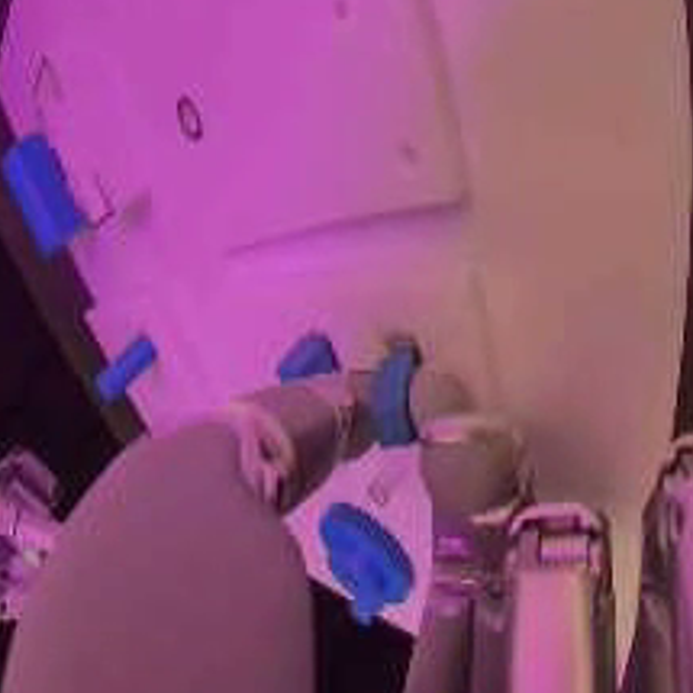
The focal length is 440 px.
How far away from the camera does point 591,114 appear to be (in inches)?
3.09

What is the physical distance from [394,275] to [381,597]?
0.16 m

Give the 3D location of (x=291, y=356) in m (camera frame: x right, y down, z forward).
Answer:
(-0.019, 0.002, 0.148)

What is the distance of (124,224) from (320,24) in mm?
173

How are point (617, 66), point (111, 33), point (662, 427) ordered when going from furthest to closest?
1. point (111, 33)
2. point (662, 427)
3. point (617, 66)

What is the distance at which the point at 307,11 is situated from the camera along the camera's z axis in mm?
100

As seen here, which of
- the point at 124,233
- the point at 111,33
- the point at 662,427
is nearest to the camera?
the point at 662,427

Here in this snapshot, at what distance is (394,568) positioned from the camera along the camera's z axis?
20.9cm

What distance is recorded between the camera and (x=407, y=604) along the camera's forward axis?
236 millimetres

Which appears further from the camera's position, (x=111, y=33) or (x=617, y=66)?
(x=111, y=33)

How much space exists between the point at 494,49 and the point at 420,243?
1.82 inches

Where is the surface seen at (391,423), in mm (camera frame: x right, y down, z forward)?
(12, 17, 120)

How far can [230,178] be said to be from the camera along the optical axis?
14.7 cm

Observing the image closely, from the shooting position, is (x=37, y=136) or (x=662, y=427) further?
(x=37, y=136)

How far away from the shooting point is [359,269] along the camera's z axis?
5.38 inches

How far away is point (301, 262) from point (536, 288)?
8.0 centimetres

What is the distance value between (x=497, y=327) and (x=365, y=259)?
4.3cm

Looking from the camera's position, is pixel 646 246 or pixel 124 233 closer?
pixel 646 246

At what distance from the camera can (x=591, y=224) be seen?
0.290 feet

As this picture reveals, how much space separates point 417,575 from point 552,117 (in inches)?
7.46

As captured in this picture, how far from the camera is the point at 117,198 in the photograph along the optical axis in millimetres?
188

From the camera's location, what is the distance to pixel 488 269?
0.362ft

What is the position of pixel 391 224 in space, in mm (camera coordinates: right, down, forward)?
(12, -28, 123)
